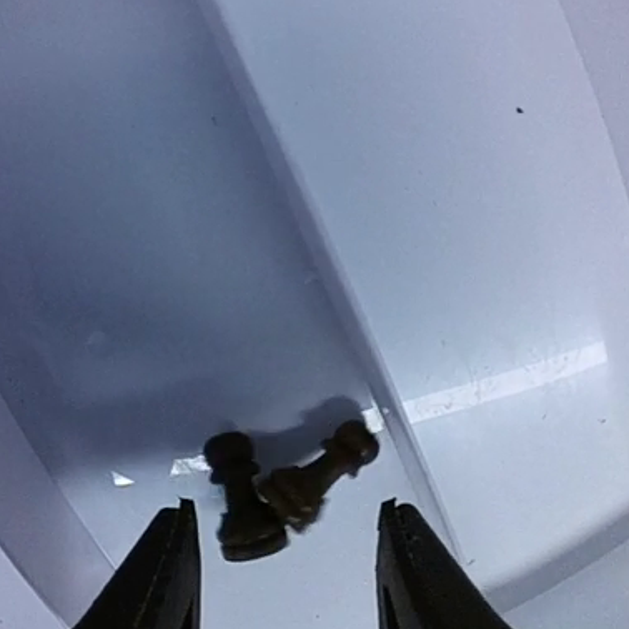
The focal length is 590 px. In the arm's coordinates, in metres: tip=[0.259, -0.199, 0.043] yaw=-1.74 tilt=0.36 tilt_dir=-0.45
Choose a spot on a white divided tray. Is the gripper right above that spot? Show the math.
White divided tray: at (157, 143)
Spot straight below the gripper: (269, 444)
Gap right in the picture: about -0.021 m
Gap up in the picture: about 0.068 m
Picture right, in the arm's axes = (cos(yaw), sin(yaw)) = (cos(-1.74), sin(-1.74)) = (-0.168, -0.986)
Picture up, in the arm's axes = (-sin(yaw), cos(yaw)) = (0.986, -0.168)
Move = gap right * picture right + gap up * picture up = -0.021 * (-0.168, -0.986) + 0.068 * (0.986, -0.168) = (0.071, 0.009) m
Target = tip + move = (0.259, -0.199) + (0.071, 0.009) = (0.330, -0.190) m
Distance to move = sqrt(0.071^2 + 0.009^2) = 0.072 m
Lined up (within 0.02 m)? 0.072 >= 0.02, so no
